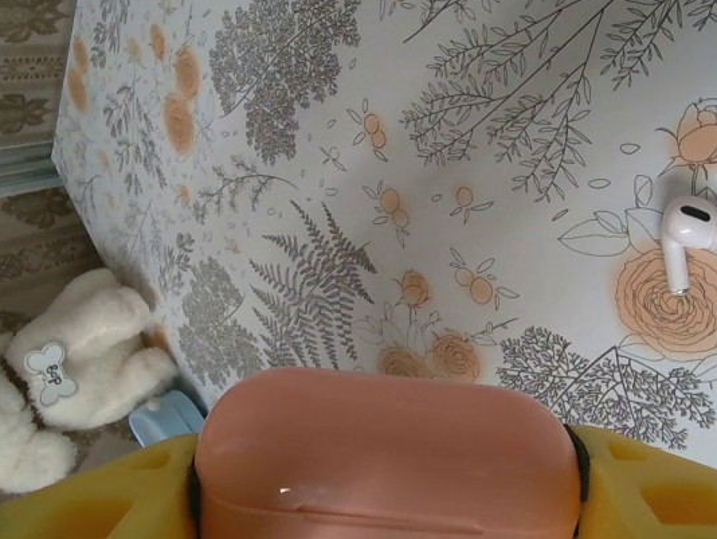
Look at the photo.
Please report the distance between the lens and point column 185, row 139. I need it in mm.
371 millimetres

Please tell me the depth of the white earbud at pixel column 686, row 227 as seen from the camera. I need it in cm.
15 centimetres

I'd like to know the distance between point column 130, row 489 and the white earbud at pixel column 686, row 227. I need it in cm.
16 centimetres

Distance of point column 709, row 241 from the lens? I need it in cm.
15 centimetres

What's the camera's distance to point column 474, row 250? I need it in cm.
23 centimetres

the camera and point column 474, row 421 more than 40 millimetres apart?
yes

